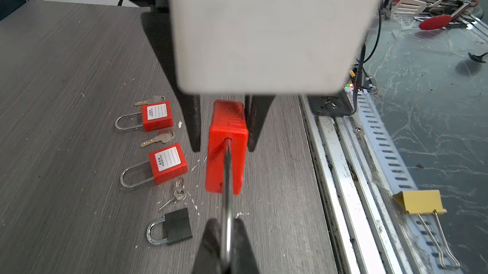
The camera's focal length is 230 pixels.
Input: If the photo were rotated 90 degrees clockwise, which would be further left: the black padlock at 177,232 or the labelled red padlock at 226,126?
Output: the black padlock
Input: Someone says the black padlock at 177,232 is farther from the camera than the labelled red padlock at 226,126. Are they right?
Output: yes
